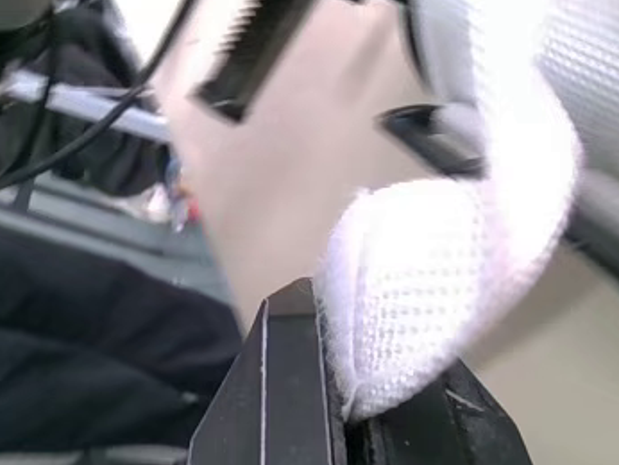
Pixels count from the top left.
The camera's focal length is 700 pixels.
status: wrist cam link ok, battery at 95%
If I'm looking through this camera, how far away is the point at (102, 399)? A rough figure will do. ~82 centimetres
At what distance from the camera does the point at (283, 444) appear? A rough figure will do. ~6 centimetres
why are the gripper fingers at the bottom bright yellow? They aren't yellow, the gripper fingers are black.
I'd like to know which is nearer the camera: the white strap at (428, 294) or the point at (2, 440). The white strap at (428, 294)
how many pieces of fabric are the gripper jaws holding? The jaws are holding one piece of fabric.
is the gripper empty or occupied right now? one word Occupied
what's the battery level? 95%
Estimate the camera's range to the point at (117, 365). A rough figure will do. ~86 centimetres
